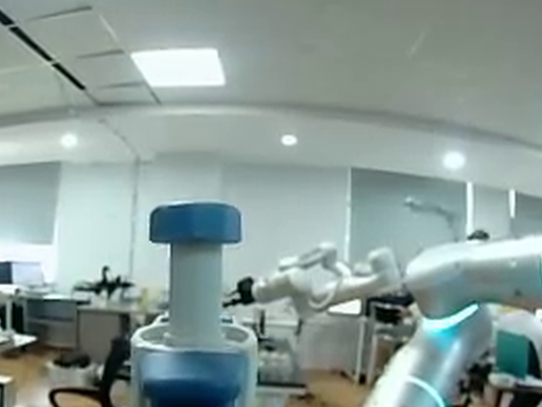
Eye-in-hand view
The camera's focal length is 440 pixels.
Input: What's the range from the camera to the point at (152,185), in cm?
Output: 517.5 centimetres.
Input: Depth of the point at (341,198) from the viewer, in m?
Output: 5.332 metres.
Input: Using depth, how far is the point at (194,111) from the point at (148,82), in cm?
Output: 61.1 centimetres.
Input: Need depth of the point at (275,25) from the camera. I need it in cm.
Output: 253.8 centimetres.
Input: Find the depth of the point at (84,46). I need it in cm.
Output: 265.2 centimetres.
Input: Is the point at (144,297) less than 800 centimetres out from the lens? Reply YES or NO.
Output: YES.
